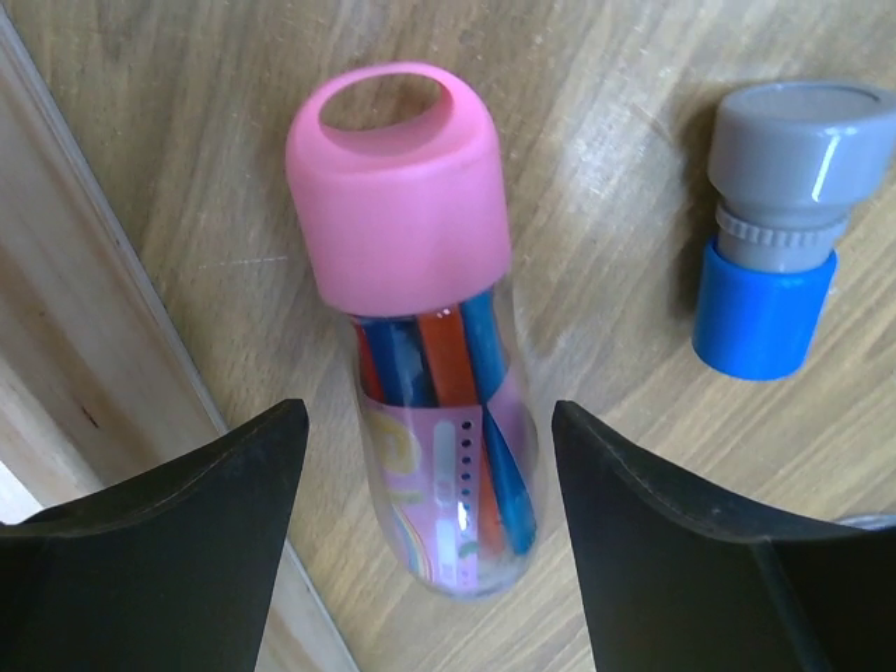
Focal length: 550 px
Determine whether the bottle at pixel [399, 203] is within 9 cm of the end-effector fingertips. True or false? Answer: true
